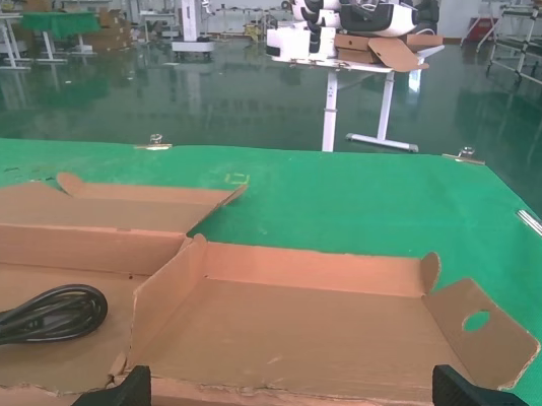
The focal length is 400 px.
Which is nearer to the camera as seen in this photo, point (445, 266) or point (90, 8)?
point (445, 266)

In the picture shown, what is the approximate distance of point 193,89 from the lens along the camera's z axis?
3.970 m

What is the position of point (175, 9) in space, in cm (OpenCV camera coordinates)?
(-124.7, -251.0, 521.6)

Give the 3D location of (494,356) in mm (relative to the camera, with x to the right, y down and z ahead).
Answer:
(149, 103, 260)

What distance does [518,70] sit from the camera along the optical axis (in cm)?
405.6

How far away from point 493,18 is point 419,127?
9.337 feet

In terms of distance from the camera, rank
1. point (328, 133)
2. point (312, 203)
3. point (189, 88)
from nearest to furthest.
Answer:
point (312, 203)
point (328, 133)
point (189, 88)

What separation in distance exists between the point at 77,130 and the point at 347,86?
246.1 cm

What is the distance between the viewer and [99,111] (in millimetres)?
3373

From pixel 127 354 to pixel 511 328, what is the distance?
0.262 m

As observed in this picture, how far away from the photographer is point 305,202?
22.77 inches

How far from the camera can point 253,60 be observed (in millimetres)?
5047

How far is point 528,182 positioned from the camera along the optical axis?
224.7 cm

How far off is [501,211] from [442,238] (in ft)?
0.419

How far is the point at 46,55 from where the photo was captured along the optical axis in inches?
196.98

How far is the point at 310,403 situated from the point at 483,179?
1.805 ft

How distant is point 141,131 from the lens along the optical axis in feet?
9.747

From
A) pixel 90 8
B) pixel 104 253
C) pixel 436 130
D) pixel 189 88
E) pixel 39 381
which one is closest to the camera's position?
pixel 39 381

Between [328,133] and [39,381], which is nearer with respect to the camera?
[39,381]

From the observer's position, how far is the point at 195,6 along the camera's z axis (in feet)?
16.202

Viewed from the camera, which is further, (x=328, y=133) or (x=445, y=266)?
(x=328, y=133)

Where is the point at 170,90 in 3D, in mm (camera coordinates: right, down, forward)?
(-991, -1097, 3925)

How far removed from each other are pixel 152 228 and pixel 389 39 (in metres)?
1.579
